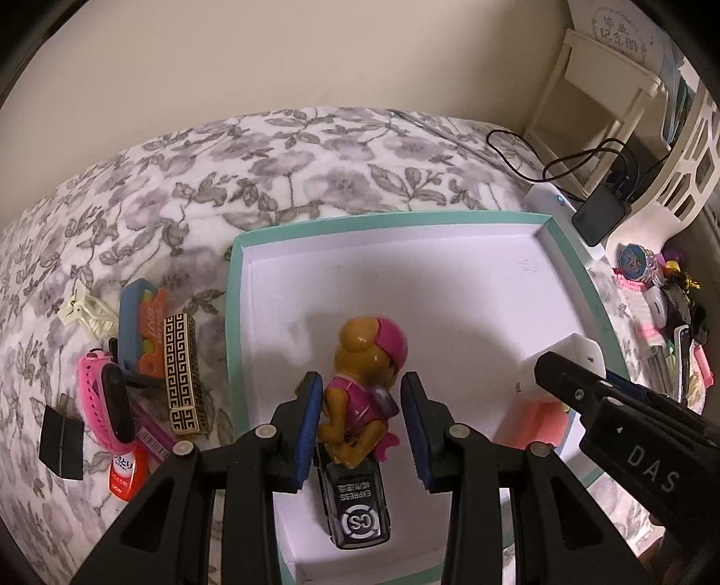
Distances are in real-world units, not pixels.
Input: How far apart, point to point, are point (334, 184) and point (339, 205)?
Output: 32 mm
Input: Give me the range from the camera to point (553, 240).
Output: 224 mm
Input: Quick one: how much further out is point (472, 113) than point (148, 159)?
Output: 120 mm
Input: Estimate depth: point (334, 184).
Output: 241 mm
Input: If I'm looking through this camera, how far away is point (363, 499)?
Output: 108 mm
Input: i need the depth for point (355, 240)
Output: 202 mm
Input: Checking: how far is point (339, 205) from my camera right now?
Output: 227 mm
